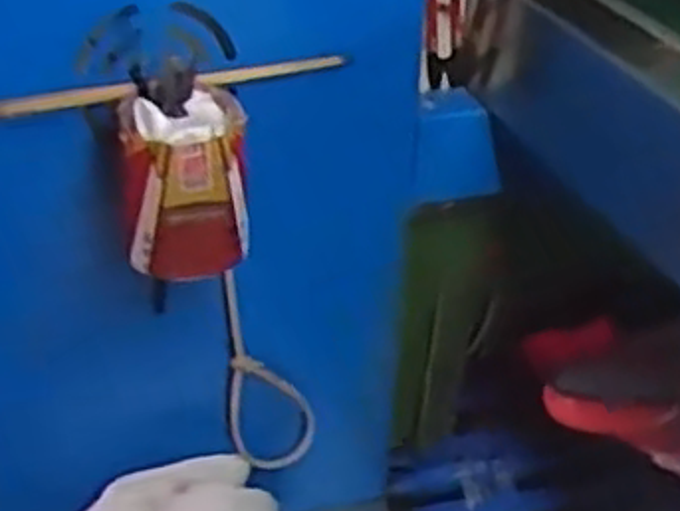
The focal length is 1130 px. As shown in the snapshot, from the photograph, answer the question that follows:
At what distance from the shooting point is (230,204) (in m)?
0.583

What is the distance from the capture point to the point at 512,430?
38.74 inches

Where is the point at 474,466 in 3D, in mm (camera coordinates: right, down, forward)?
(108, 170, 909)

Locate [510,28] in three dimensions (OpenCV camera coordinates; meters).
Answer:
(0.103, -0.137, 0.691)

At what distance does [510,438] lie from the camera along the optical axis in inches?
37.89

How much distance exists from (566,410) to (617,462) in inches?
4.49

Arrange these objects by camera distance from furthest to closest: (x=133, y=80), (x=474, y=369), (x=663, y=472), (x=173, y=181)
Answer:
(x=474, y=369) → (x=663, y=472) → (x=133, y=80) → (x=173, y=181)

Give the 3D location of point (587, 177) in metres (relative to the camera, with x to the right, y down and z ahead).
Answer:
(0.155, -0.049, 0.715)

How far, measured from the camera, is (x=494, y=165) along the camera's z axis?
724mm

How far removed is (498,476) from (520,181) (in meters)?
0.285

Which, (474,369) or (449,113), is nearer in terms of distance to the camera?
(449,113)

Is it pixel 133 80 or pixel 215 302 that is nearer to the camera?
pixel 133 80

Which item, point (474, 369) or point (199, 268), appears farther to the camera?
point (474, 369)

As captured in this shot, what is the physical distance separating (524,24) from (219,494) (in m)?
0.351

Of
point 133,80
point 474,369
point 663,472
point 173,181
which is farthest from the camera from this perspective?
point 474,369

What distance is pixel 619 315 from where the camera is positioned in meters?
1.037

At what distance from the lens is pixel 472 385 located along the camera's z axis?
1.026 metres

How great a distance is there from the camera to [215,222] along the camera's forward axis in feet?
1.940

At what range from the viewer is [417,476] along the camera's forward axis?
2.937ft

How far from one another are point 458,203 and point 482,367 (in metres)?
0.305

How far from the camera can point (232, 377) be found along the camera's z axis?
73.3 cm

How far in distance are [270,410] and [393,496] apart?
163 millimetres

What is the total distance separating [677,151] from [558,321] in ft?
1.211
